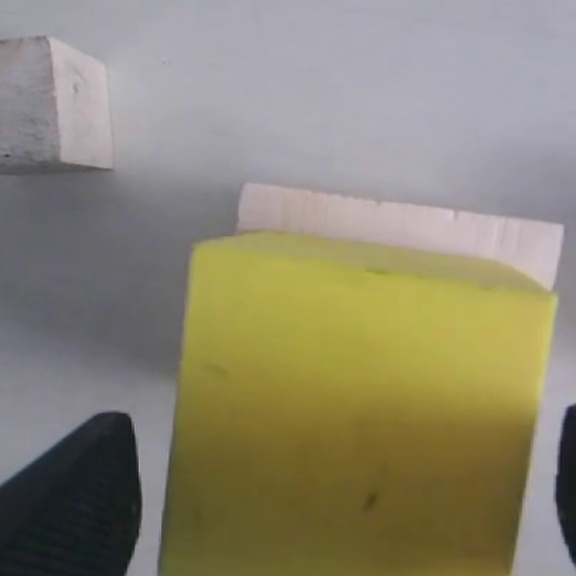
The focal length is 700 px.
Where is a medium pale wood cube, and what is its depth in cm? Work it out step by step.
Location: (522, 244)
Opposite edges: (240, 198), (559, 257)
Apparent size = sqrt((559 - 240)^2 + (257 - 198)^2) = 324 px
True size ≈ 7.9 cm
Depth = focal length * true size / apparent size = 700 * 7.9 / 324 = 17.1 cm
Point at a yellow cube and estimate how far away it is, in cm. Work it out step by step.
Location: (360, 378)
Opposite edges: (178, 398), (529, 456)
Apparent size = sqrt((529 - 178)^2 + (456 - 398)^2) = 356 px
True size ≈ 5.8 cm
Depth = focal length * true size / apparent size = 700 * 5.8 / 356 = 11.4 cm
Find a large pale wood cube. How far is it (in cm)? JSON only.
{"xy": [23, 101], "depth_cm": 21.8}
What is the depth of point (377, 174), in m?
0.250
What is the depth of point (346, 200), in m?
0.172
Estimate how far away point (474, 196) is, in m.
0.247
